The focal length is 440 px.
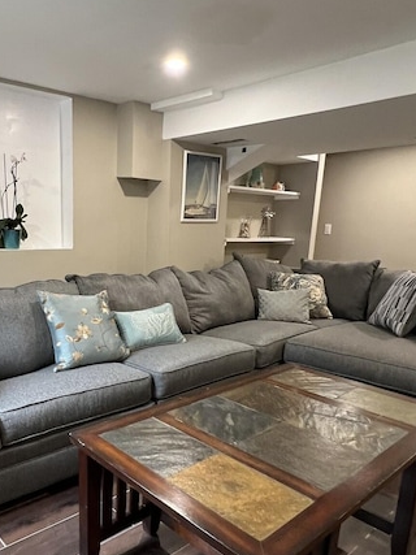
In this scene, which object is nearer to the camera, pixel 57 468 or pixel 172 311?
pixel 57 468

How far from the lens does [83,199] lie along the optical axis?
371 centimetres

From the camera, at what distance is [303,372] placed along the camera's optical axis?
2.39 m

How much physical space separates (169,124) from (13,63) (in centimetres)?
148

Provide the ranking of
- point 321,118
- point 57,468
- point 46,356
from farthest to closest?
point 321,118, point 46,356, point 57,468

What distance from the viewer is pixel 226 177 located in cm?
463

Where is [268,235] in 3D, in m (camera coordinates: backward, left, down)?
(-5.88, -0.68, -0.47)

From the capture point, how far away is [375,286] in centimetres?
390

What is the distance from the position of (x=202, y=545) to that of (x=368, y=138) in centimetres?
355

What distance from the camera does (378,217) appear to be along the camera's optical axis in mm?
5458

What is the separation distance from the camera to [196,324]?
3.32m

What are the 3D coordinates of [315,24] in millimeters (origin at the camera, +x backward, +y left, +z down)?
(-2439, -477, -1202)

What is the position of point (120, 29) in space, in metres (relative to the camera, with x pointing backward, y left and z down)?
(-2.40, 0.48, -1.26)

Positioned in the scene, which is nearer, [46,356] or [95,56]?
[46,356]

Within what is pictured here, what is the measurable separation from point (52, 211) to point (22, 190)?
0.31 metres

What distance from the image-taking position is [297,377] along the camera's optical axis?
2284 mm

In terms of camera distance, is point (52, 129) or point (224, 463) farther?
point (52, 129)

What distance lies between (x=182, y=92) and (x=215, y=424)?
2764mm

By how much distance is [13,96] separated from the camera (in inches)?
132

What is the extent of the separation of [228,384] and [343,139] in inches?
103

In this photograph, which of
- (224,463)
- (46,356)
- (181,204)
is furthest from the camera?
(181,204)

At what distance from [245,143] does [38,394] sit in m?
3.15

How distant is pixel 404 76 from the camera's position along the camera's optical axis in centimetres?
275
